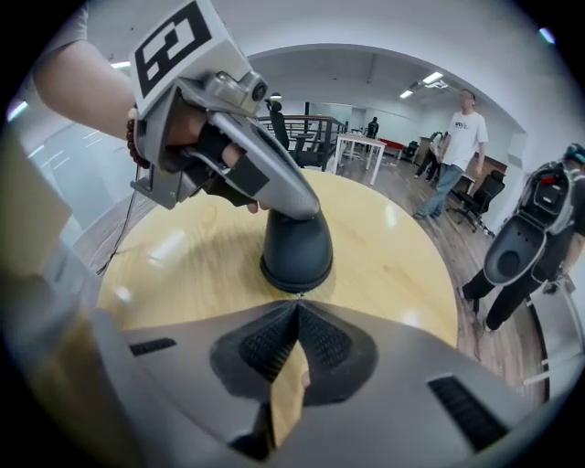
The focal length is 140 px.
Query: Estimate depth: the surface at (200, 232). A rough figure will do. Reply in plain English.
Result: Estimated at 20 centimeters.
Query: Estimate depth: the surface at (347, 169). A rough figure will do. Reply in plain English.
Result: Estimated at 293 centimeters.
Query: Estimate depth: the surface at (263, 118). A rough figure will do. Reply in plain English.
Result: Estimated at 201 centimeters.
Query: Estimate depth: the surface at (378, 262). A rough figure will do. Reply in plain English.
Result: Estimated at 17 centimeters.
